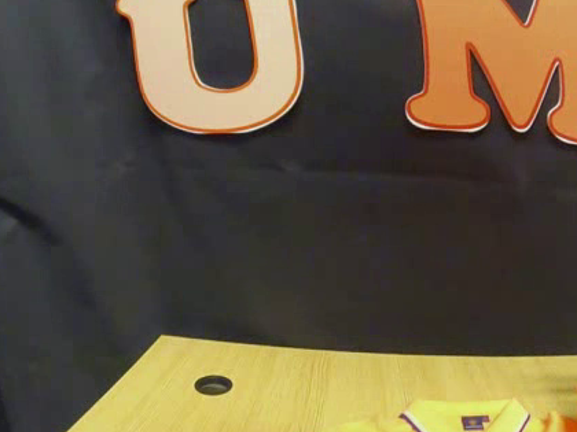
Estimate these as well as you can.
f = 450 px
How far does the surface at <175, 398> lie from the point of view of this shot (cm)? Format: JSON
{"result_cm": 55.5}
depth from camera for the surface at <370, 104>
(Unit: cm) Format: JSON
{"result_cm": 60.6}
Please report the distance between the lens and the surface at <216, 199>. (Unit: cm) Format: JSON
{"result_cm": 67.8}
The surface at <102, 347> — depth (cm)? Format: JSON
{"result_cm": 71.6}
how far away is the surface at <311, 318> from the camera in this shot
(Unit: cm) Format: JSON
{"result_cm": 70.8}
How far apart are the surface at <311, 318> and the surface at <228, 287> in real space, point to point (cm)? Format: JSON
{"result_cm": 15.0}
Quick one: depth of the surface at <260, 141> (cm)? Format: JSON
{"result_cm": 64.5}
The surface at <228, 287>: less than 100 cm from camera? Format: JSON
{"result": true}
